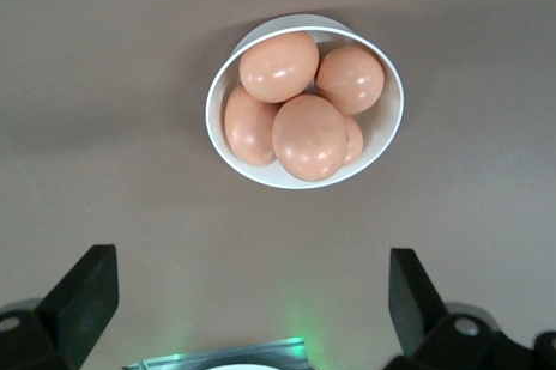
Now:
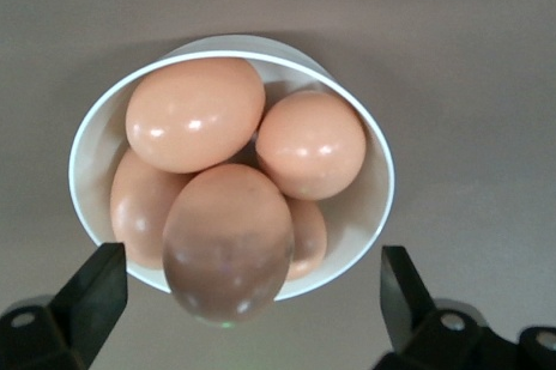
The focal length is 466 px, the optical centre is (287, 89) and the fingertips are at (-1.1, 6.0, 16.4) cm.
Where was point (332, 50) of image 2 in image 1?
[356, 17]
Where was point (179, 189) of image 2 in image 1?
[274, 113]
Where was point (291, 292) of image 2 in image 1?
[341, 177]
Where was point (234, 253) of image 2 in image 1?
[319, 142]
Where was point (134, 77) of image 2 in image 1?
[243, 50]
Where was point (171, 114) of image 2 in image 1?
[267, 69]
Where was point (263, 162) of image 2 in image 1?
[323, 91]
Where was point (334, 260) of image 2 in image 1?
[368, 154]
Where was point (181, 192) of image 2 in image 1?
[277, 114]
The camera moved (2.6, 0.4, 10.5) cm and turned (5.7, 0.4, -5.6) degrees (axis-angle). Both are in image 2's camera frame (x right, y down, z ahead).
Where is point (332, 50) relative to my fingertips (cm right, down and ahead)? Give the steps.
Same point in image 1: (356, 17)
Lens distortion: small
With the camera's turn undone = (356, 17) rotated by (-5.7, -0.4, 5.6) degrees = (356, 71)
Parallax in x = 356 - 332 = 24 px
Pixels from centre = 356 - 287 = 69 px
Depth = (focal length * move right - pixels from centre * move ahead) / parallax = (466 * 2.6 - 69 * 10.5) / 24 = (1211.6 - 724.5) / 24 = 487.1 / 24 = 20.3 cm
Right of the camera = (x - centre x) * depth / focal length = (332 - 287) * 20.3 / 466 = 2.0 cm
Down from the camera = (y - centre y) * depth / focal length = (50 - 89) * 20.3 / 466 = -1.7 cm
From the fingertips = (right, down, depth) - fingertips = (2.0, -1.7, 20.3) - (-1.1, 6.0, 16.4) = (3.1, -7.7, 3.9) cm
Would closing now pinch that exact spot? no
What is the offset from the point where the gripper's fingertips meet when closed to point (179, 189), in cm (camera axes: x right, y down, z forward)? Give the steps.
Same point in image 1: (274, 113)
Lens distortion: small
With the camera's turn undone = (274, 113) rotated by (-5.7, -0.4, 5.6) degrees = (266, 158)
Parallax in x = 266 - 179 = 87 px
Pixels from centre = 266 - 287 = -21 px
Depth = (focal length * move right - pixels from centre * move ahead) / parallax = (466 * 2.6 - (-21) * 10.5) / 87 = (1211.6 - (-220.5)) / 87 = 1432.1 / 87 = 16.5 cm
Right of the camera = (x - centre x) * depth / focal length = (179 - 287) * 16.5 / 466 = -3.8 cm
Down from the camera = (y - centre y) * depth / focal length = (189 - 89) * 16.5 / 466 = 3.5 cm
From the fingertips = (right, down, depth) - fingertips = (-3.8, 3.5, 16.5) - (-1.1, 6.0, 16.4) = (-2.7, -2.5, 0.1) cm
Would closing now pinch that exact spot? no
